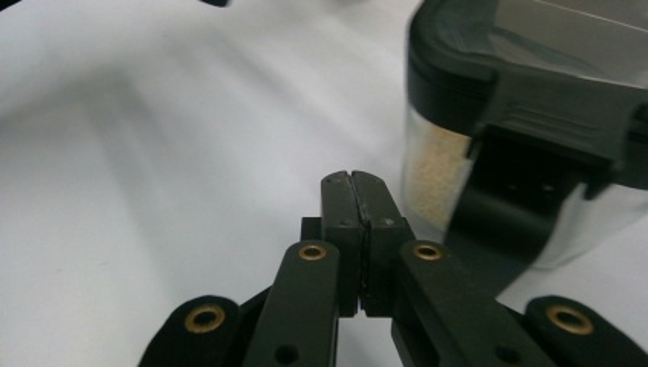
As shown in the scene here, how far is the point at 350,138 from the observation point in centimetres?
17.6

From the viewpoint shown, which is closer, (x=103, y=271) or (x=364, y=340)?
(x=364, y=340)

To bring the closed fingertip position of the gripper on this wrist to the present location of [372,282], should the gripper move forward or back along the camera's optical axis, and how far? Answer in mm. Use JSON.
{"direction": "back", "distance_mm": 37}

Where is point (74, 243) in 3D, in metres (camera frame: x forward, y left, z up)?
(0.174, 0.131, -0.032)

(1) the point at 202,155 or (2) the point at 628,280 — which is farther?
(1) the point at 202,155

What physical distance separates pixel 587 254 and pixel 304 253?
0.398ft

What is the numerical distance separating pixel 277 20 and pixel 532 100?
0.711ft

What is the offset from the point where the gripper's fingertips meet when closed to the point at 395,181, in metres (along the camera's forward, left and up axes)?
(0.046, -0.025, 0.007)

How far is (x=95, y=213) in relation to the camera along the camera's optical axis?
18.1 cm

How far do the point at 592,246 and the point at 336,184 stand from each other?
10.4cm

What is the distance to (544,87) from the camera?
0.224ft

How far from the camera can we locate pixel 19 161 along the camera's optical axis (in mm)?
214

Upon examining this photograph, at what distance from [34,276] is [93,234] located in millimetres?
33

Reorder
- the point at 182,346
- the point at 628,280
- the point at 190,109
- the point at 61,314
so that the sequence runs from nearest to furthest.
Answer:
1. the point at 182,346
2. the point at 628,280
3. the point at 61,314
4. the point at 190,109

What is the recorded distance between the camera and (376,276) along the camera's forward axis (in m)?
0.075

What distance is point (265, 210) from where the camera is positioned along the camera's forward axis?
0.535 ft

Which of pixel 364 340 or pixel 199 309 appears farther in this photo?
pixel 364 340

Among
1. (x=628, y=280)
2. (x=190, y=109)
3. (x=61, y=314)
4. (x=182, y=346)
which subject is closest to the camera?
(x=182, y=346)

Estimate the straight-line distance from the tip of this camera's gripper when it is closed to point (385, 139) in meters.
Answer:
0.070

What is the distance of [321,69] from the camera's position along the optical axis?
0.208 metres

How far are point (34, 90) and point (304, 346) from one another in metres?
0.312

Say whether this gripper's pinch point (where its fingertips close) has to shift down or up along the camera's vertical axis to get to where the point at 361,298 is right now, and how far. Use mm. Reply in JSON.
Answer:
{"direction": "down", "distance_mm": 21}

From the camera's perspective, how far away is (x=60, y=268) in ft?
0.550

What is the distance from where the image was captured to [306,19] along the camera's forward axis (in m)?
0.238

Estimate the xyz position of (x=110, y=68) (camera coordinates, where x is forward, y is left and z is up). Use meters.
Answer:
(0.248, 0.160, 0.087)

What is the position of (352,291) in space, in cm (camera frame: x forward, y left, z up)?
(7.6, -0.7, -2.5)

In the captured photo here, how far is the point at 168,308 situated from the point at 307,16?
208 millimetres
